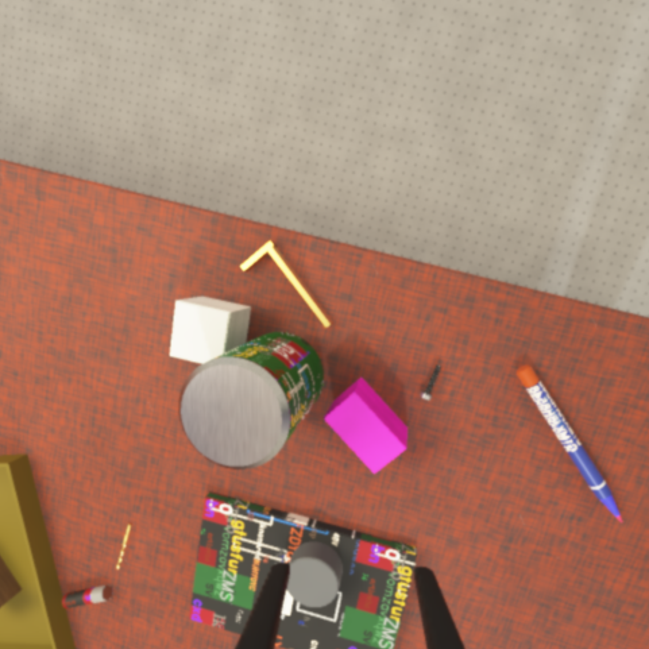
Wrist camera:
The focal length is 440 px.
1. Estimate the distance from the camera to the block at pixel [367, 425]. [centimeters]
Around 32.1 centimeters.
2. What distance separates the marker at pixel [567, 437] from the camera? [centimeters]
Around 32.3 centimeters.
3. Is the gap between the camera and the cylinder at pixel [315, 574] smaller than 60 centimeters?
Yes.
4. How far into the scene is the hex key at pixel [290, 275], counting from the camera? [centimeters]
Around 35.6 centimeters.
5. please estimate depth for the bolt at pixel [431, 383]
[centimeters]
Around 34.5 centimeters.
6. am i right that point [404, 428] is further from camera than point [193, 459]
No.
